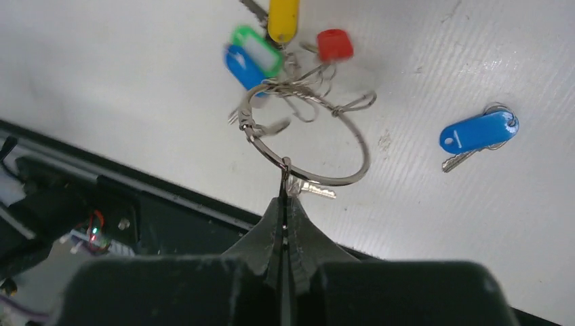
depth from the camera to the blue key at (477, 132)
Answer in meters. 0.204m.
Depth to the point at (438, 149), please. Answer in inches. 8.8in.
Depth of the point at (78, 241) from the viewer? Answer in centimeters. 44.4cm.
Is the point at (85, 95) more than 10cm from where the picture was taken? Yes.
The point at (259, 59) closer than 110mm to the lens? No.
